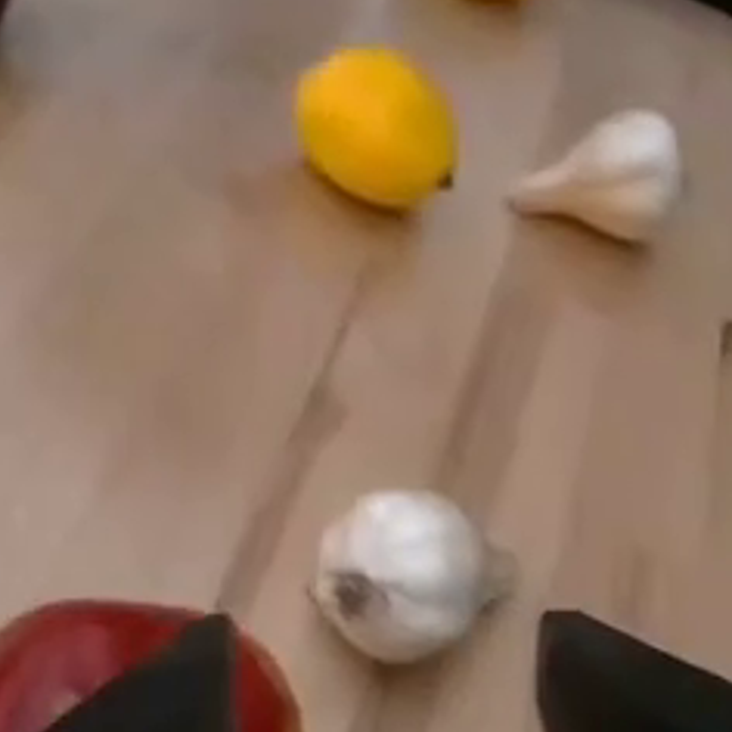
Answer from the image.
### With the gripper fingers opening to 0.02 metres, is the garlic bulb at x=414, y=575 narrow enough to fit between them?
No.

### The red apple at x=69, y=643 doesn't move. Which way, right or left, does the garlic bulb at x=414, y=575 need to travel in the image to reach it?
Left.

